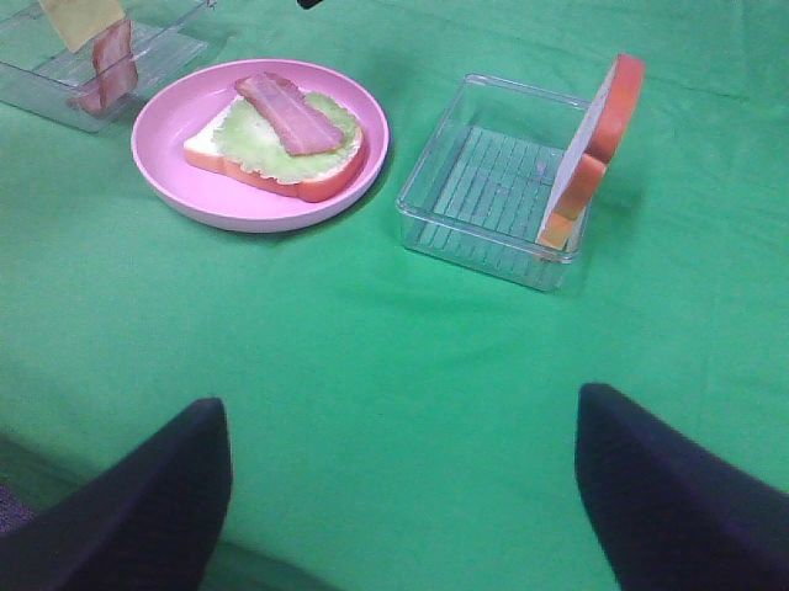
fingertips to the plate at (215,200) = 15.9 in.
